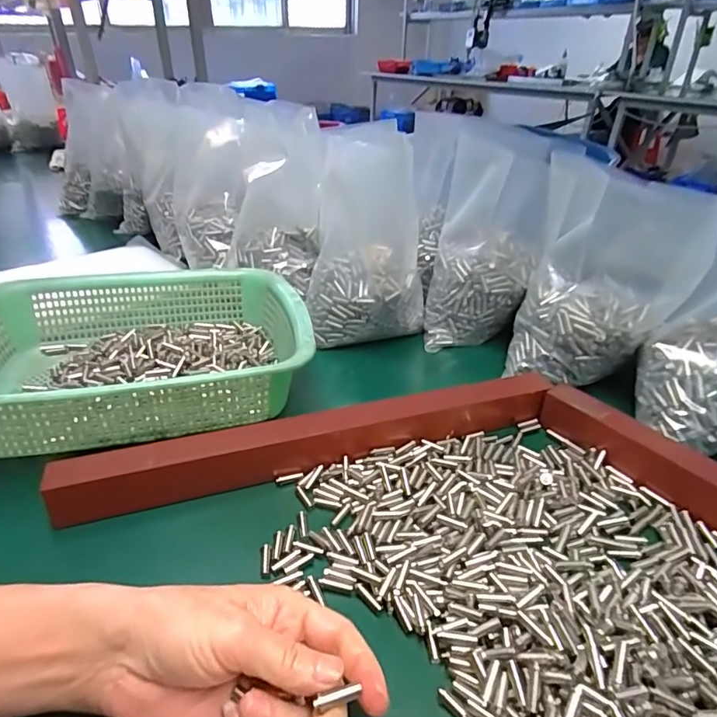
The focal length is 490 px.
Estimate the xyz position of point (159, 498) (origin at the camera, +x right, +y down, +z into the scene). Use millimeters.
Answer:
(-143, 100, 349)

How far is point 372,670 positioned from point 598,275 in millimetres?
362

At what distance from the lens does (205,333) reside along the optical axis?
490mm

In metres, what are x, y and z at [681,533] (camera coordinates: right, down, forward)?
(0.221, 0.119, 0.343)

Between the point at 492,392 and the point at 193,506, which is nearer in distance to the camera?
the point at 193,506

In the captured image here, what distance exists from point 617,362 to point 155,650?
1.387ft

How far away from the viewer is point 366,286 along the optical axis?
505 millimetres

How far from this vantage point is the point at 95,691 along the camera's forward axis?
215 millimetres

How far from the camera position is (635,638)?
0.841 feet

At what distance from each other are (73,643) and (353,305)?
0.366 meters

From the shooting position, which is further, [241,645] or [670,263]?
[670,263]

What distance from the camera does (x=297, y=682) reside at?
0.212m

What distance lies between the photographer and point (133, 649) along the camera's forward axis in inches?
8.39

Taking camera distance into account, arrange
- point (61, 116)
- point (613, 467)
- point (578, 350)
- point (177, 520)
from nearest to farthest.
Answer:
point (177, 520) → point (613, 467) → point (578, 350) → point (61, 116)

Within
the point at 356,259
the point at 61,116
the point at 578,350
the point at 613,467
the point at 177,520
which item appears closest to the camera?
the point at 177,520

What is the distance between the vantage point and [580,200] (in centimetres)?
42.4

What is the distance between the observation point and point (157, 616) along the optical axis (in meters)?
0.218

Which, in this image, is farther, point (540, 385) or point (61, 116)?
point (61, 116)

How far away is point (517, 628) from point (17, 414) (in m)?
0.346

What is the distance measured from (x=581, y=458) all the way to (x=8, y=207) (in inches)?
63.34

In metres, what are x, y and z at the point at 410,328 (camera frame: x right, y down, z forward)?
(0.060, -0.035, 0.564)

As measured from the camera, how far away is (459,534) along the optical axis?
1.089 feet
